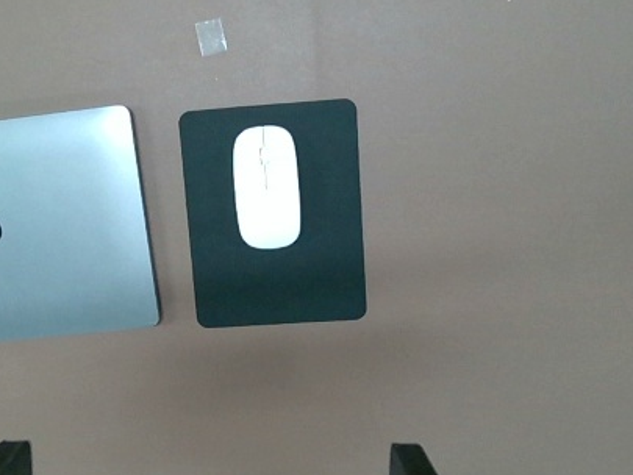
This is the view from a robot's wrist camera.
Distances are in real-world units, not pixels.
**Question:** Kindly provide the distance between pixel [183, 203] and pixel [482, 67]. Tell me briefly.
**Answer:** My estimate is 29.8 centimetres.

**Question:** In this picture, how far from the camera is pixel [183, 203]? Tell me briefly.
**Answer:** Somewhere near 56.3 centimetres.

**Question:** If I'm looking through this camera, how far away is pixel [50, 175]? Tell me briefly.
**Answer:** Around 54.0 centimetres.

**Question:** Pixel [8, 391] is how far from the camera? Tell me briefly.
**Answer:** 58.3 centimetres or so.

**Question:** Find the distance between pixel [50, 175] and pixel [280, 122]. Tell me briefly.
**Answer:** They're about 21.9 centimetres apart.

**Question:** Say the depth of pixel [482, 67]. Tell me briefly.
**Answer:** Roughly 55.8 centimetres.

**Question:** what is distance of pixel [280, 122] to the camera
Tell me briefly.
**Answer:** Approximately 55.4 centimetres.

